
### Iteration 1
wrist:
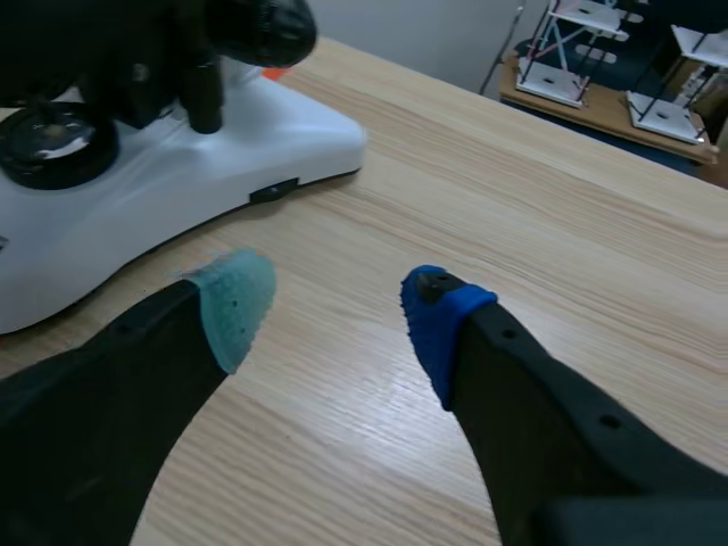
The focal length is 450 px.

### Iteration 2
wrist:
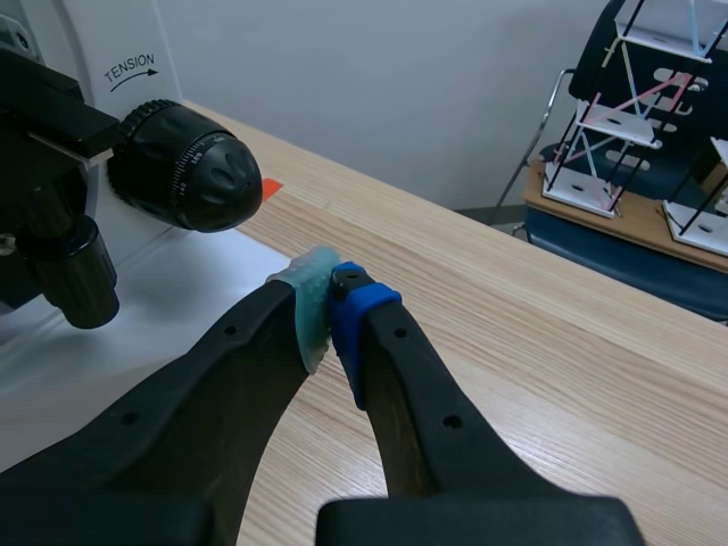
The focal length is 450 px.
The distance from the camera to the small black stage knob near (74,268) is 169 millimetres.
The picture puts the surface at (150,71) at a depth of 211 millimetres.
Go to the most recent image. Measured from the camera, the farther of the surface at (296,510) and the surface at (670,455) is the surface at (670,455).
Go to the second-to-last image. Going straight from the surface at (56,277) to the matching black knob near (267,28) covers 192 millimetres.
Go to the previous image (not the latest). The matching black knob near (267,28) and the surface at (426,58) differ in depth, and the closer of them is the matching black knob near (267,28).
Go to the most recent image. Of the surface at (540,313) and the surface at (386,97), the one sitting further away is the surface at (386,97).
